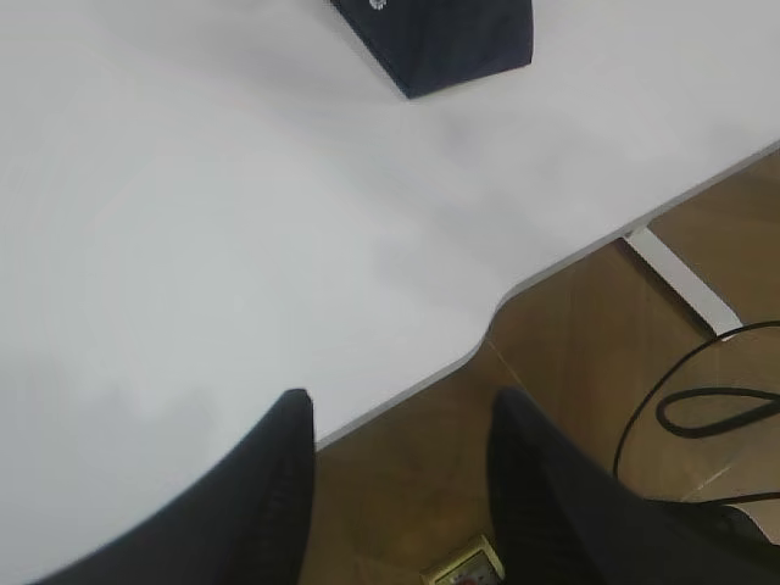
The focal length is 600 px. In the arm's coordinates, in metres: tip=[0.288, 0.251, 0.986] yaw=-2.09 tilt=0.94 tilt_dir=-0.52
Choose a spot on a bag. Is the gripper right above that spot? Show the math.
Bag: at (434, 45)
Where the gripper would land: (396, 583)
Gap right in the picture ≈ 0.031 m
Gap up in the picture ≈ 0.384 m
Picture right, in the arm's axes = (cos(yaw), sin(yaw)) = (cos(-2.09), sin(-2.09)) = (-0.496, -0.868)
Picture up, in the arm's axes = (-sin(yaw), cos(yaw)) = (0.868, -0.496)
Move = gap right * picture right + gap up * picture up = 0.031 * (-0.496, -0.868) + 0.384 * (0.868, -0.496) = (0.318, -0.217) m
New position = tip + move = (0.288, 0.251) + (0.318, -0.217) = (0.606, 0.034) m
Length of the move = sqrt(0.318^2 + (-0.217)^2) = 0.385 m
Lined up (within 0.02 m)? 0.385 >= 0.02, so no
